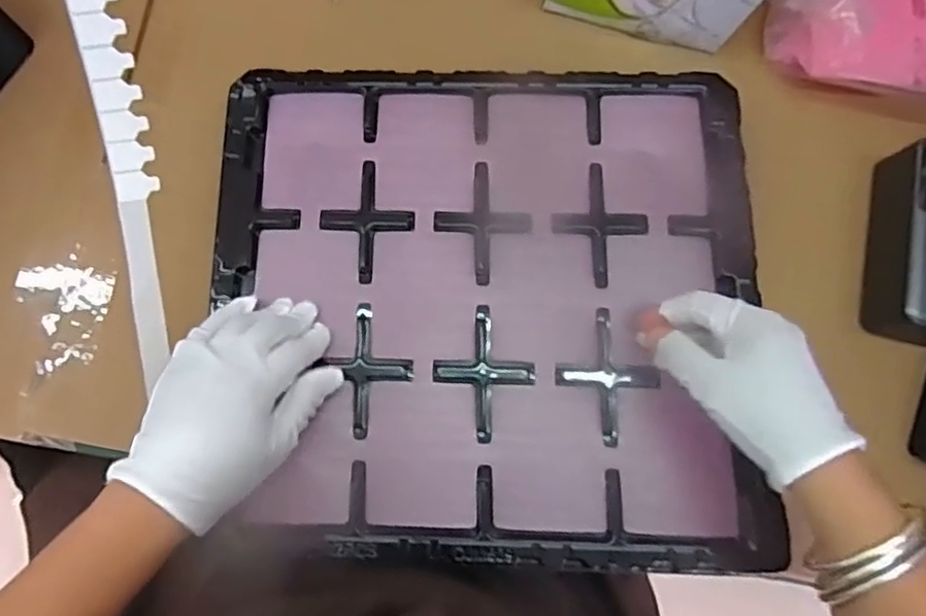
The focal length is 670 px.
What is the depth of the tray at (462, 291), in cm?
46.4
